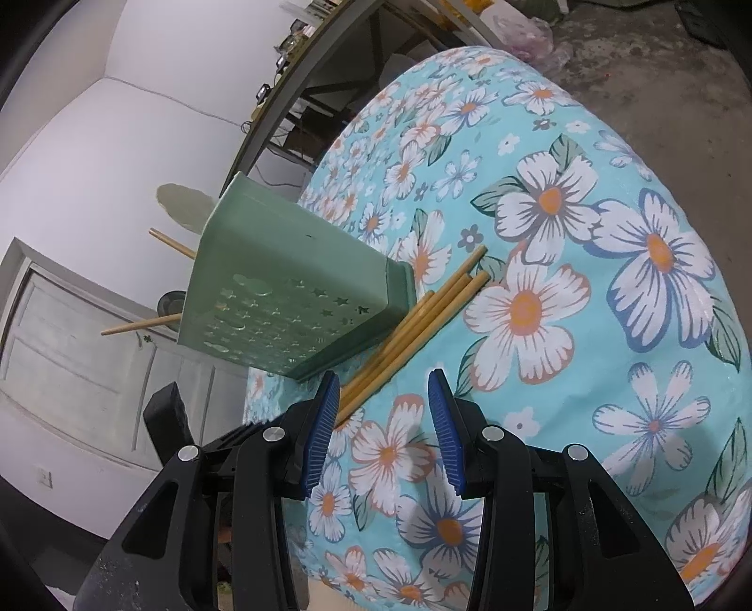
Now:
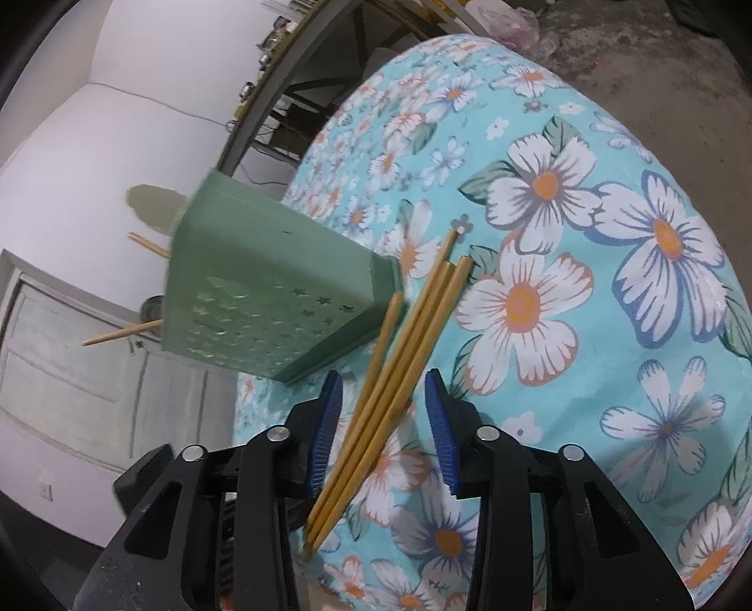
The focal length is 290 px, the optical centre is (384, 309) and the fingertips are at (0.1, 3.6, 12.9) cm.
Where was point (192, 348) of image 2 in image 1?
[209, 342]
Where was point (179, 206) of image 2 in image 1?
[205, 206]
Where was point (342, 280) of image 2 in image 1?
[359, 283]
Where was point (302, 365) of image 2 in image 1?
[314, 363]
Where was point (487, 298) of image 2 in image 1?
[493, 303]
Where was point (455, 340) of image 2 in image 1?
[463, 341]
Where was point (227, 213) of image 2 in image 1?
[253, 216]
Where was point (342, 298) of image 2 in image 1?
[358, 300]
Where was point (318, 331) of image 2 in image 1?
[333, 330]
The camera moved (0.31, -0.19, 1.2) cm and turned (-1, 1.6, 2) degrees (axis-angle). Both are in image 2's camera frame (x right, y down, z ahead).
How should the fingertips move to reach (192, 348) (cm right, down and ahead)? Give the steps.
Same point in image 1: (209, 342)
Lens distortion: too large to triangulate
Depth by eye ≈ 20.7 cm
Right of the camera ≈ -16.4 cm
Down from the camera ≈ 3.3 cm
Offset = (right, down, depth) - fingertips = (-16.4, 3.3, 20.7) - (0.1, 3.6, 12.9) = (-16.5, -0.3, 7.8) cm
Between the fingers? no
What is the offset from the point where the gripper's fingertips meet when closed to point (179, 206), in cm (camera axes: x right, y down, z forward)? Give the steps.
Same point in image 1: (205, 206)
Lens distortion: too large to triangulate
Depth by eye ≈ 12.8 cm
Right of the camera ≈ -11.7 cm
Down from the camera ≈ -5.9 cm
Offset = (right, down, depth) - fingertips = (-11.7, -5.9, 12.8) - (0.1, 3.6, 12.9) = (-11.8, -9.5, -0.1) cm
Between the fingers? no
